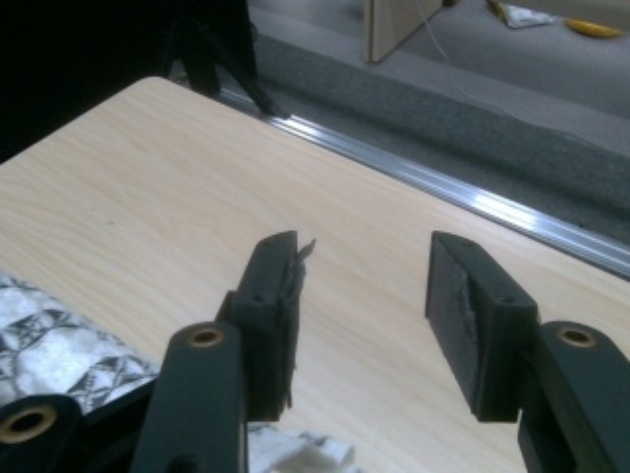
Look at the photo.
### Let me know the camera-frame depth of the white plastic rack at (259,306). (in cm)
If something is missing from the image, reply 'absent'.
absent

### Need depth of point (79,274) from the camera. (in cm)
It's 39.5cm away.

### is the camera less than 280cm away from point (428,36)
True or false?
true

